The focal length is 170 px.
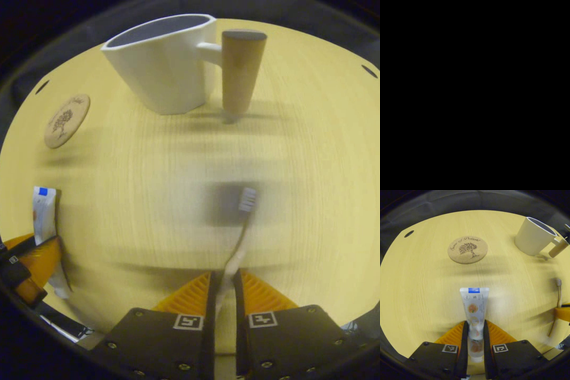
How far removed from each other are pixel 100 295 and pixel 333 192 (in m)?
0.31

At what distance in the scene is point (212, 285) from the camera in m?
0.11

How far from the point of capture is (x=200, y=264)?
144 millimetres

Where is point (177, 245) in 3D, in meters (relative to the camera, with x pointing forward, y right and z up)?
(0.150, -0.012, -0.056)

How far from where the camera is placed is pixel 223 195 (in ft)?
0.49

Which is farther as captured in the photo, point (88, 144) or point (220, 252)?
point (88, 144)

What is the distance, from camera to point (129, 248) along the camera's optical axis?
15.7cm

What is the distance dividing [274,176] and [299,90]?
5.22 inches

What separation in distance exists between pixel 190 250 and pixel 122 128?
15.9 cm

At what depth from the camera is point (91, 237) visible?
0.544 ft

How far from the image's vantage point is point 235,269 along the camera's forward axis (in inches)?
5.05

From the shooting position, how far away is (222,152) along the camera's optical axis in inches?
6.05

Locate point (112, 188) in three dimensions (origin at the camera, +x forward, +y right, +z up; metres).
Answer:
(0.167, -0.080, 0.003)

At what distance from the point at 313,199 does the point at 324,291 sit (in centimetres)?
12.9

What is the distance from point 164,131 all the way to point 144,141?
22 millimetres

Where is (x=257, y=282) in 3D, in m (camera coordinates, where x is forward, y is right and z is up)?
(0.100, 0.046, -0.074)

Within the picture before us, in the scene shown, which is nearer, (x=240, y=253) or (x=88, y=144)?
(x=240, y=253)

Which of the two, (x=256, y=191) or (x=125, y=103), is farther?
(x=125, y=103)

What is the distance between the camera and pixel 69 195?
0.18 m

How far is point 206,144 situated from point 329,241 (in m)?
0.17

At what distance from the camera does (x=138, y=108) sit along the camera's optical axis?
170 millimetres
